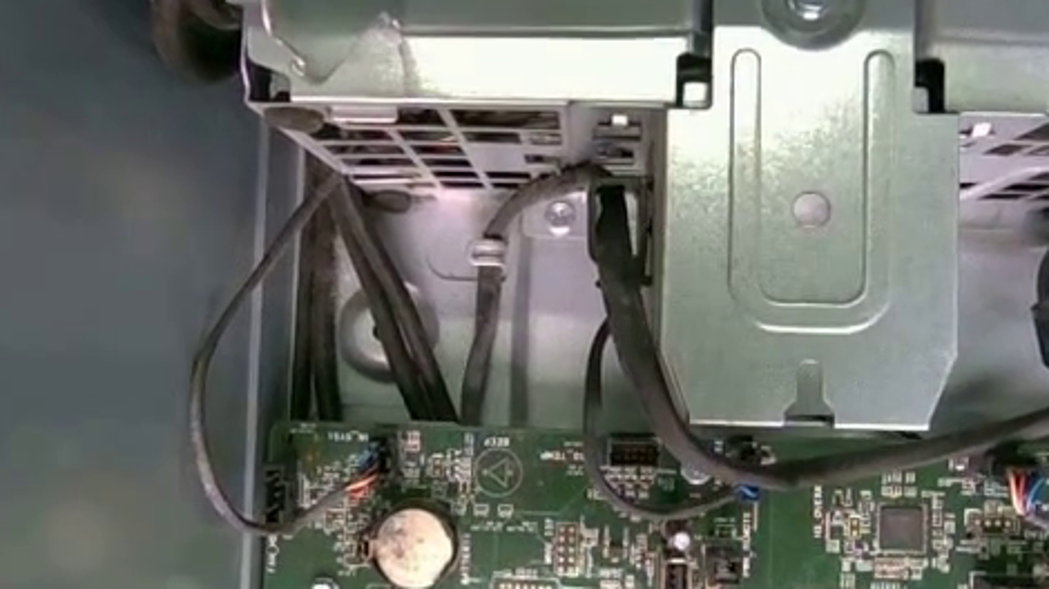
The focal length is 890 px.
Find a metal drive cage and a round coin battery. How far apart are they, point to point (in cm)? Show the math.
Metal drive cage: at (804, 224), depth: about 14.5 cm
Round coin battery: at (416, 541), depth: about 22.0 cm
Gap in the image plane: about 10.4 cm
Depth gap = 22.0 - 14.5 = 7.5 cm
Distance = sqrt(gap in the image plane^2 + depth gap^2) = sqrt(10.4^2 + 7.5^2) = 12.8 cm
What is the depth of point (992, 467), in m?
0.210
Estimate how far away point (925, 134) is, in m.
0.145
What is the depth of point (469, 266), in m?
0.248
